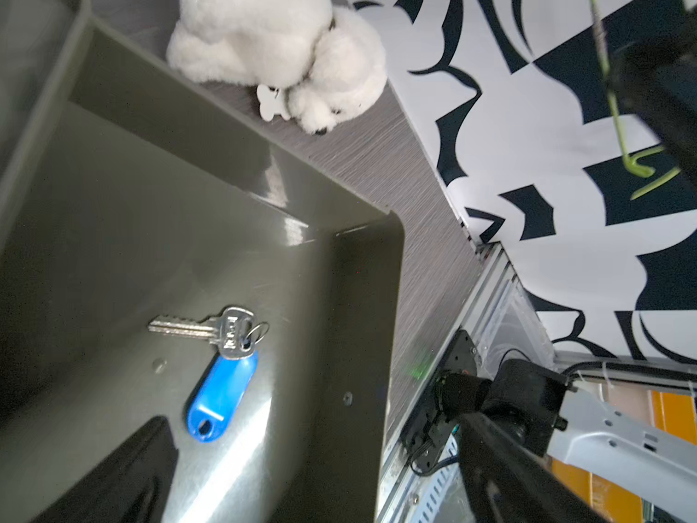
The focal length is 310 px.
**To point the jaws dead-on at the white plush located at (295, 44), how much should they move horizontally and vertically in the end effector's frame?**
Left: 0.015 metres and up: 0.126 metres.

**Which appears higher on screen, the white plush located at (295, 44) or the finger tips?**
The white plush located at (295, 44).

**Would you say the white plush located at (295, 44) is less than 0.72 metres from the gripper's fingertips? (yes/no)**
Yes.

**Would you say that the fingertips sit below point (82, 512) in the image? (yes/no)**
No.

